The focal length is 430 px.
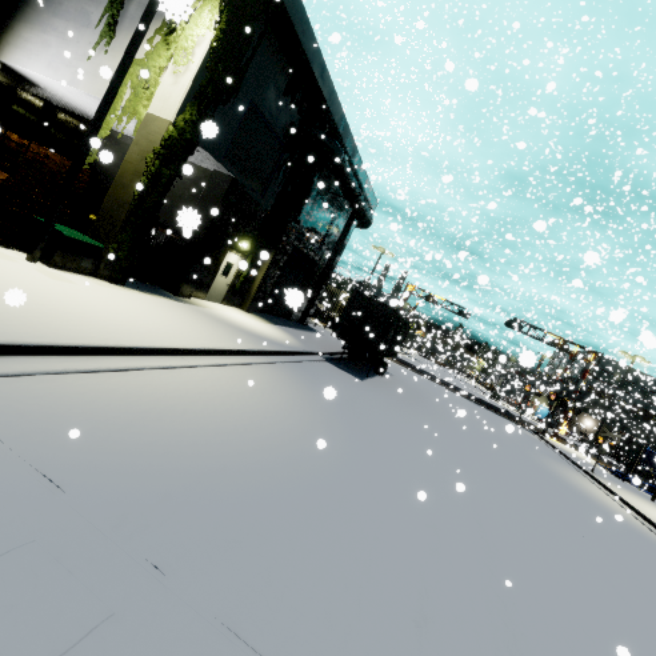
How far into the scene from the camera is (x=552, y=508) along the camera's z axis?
1317cm

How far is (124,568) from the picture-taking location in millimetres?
3349

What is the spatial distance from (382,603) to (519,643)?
1.90 m

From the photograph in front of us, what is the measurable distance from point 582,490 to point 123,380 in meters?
20.6

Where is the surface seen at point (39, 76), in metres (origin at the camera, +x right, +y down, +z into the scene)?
(-10.02, -8.71, 13.68)

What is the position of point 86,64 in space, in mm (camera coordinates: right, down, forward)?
(-7897, -8574, 12898)

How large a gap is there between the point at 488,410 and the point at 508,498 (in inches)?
1273

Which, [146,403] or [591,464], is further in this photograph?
[591,464]

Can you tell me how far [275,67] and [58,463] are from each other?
1565 cm

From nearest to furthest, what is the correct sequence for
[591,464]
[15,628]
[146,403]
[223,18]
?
[15,628]
[146,403]
[223,18]
[591,464]

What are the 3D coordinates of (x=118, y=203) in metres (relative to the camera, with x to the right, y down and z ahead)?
(-6.02, -3.57, 11.65)

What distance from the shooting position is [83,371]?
617 centimetres

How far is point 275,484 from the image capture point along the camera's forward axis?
19.3 feet

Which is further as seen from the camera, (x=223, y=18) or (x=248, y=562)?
(x=223, y=18)

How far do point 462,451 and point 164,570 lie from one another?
1299 cm

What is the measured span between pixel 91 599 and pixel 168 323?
842cm

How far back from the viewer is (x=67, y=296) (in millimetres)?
8587

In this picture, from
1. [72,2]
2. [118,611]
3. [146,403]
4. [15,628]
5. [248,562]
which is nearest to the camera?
[15,628]

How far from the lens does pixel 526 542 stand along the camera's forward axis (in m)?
8.91

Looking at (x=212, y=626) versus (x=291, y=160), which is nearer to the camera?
(x=212, y=626)

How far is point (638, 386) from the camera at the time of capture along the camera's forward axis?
75556mm

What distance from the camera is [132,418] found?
567 cm

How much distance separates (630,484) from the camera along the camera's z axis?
32666mm
